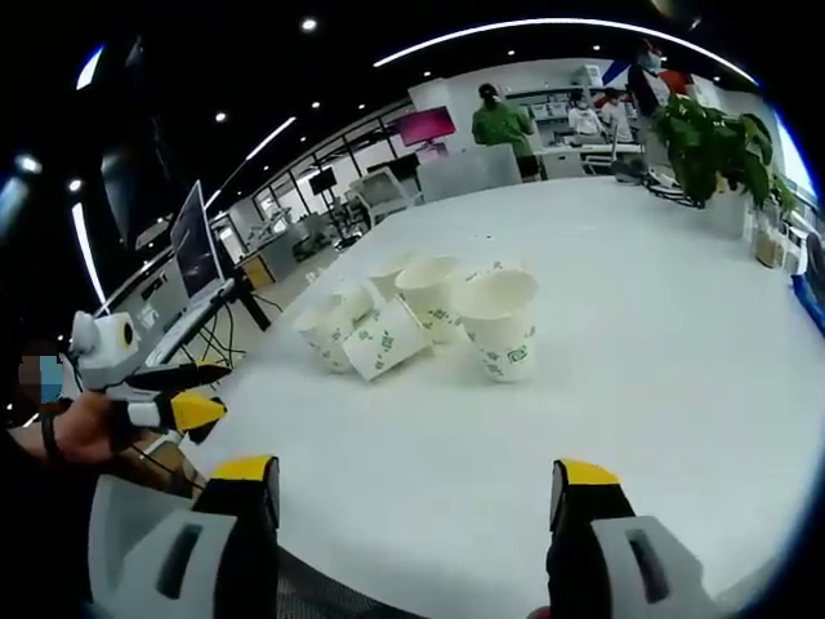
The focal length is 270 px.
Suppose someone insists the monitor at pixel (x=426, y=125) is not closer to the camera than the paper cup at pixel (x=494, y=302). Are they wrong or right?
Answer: Right
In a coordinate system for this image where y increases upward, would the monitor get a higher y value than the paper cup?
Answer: Yes
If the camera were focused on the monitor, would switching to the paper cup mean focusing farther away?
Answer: No
